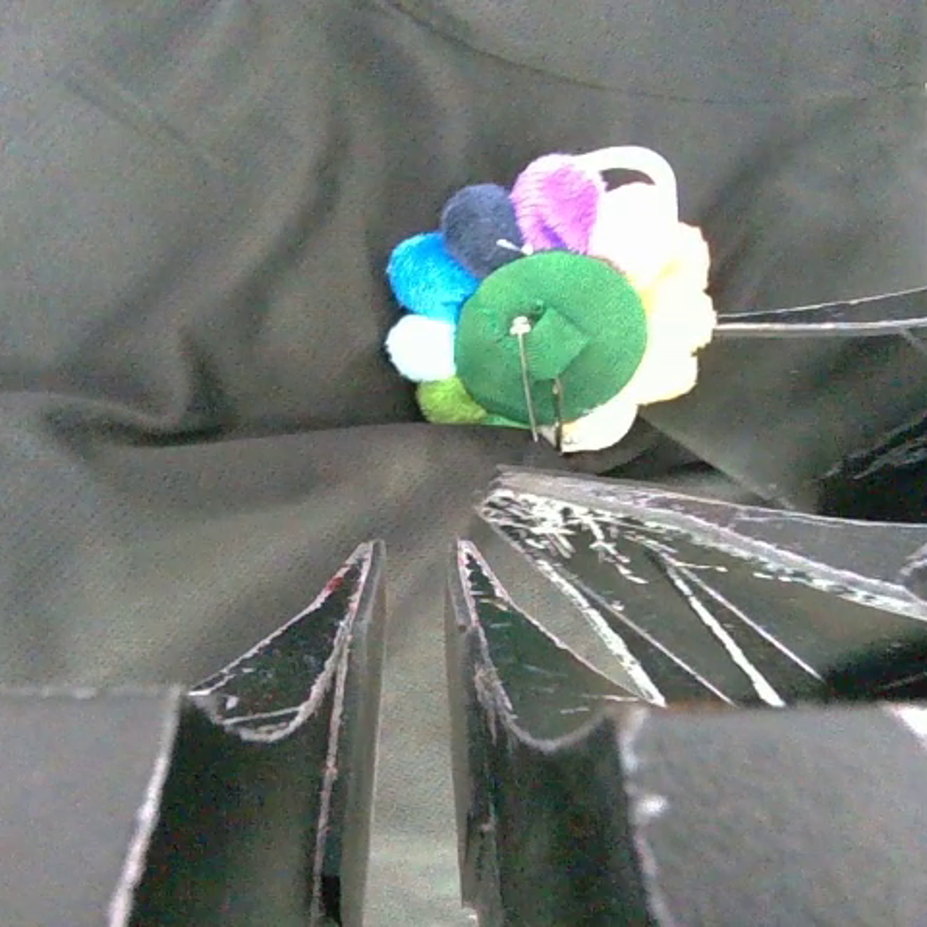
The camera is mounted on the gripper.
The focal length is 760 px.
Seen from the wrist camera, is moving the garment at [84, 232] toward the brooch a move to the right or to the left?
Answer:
right
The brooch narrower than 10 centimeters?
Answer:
yes
